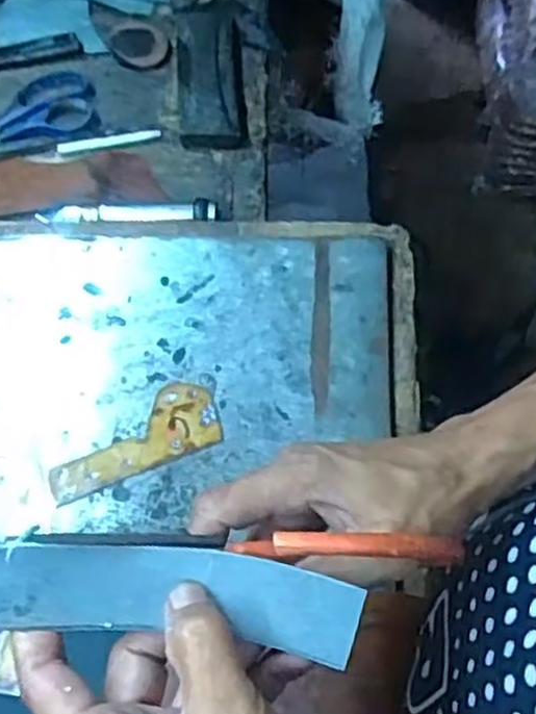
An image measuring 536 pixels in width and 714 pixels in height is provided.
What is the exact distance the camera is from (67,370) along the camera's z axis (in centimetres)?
55.6

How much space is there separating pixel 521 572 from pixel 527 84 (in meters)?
1.587

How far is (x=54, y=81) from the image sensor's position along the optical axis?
714 mm

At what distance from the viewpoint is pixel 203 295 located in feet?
1.908

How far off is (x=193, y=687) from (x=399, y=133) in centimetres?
177.3

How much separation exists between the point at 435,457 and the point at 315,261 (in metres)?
0.271

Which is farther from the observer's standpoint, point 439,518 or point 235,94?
point 235,94

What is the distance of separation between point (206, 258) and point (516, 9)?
1.596 m

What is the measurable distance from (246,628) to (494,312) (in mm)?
1478

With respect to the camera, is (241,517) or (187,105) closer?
(241,517)

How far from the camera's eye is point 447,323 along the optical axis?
5.414ft

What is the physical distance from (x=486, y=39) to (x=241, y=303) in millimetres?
1658

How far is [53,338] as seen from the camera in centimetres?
56.7

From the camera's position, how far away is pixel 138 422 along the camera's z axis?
0.536m

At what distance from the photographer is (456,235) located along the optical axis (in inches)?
69.18

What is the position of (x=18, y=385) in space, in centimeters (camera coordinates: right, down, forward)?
(-17.3, 2.1, 55.2)

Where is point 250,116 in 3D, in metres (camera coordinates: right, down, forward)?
(-0.015, -0.213, 0.719)

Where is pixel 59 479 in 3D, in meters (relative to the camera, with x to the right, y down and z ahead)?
(-0.137, 0.081, 0.520)

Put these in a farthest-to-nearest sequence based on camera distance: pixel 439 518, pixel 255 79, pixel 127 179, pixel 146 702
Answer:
pixel 255 79, pixel 127 179, pixel 439 518, pixel 146 702

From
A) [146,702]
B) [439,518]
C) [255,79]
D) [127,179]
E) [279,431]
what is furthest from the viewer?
[255,79]

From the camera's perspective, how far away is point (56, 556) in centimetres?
29.2

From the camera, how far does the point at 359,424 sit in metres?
0.529

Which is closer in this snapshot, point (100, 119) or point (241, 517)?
point (241, 517)
